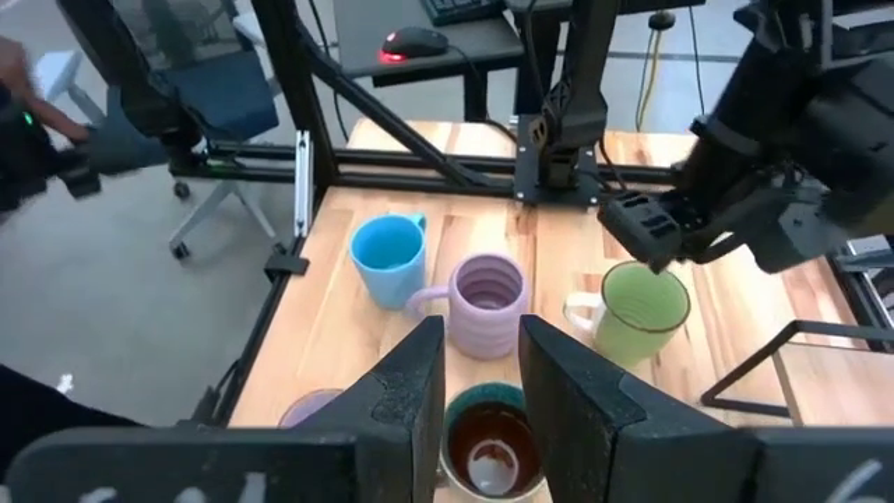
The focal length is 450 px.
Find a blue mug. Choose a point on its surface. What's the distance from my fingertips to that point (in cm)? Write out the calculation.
Where the fingertips would meet: pixel (486, 330), depth ≈ 10.9 cm
Blue mug: pixel (389, 238), depth ≈ 57.4 cm
Forward = object depth - fingertip depth = 57.4 - 10.9 = 46.5 cm
Right of the fingertips ≈ -7.8 cm
Down from the fingertips ≈ -3.8 cm
Total distance = √(forward² + right² + down²) = √(46.5² + (-7.8)² + (-3.8)²) = 47.3 cm
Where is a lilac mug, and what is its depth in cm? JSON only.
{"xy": [485, 292], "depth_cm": 52.7}
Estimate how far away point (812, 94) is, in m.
0.253
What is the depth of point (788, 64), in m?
0.249
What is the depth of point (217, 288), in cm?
163.8
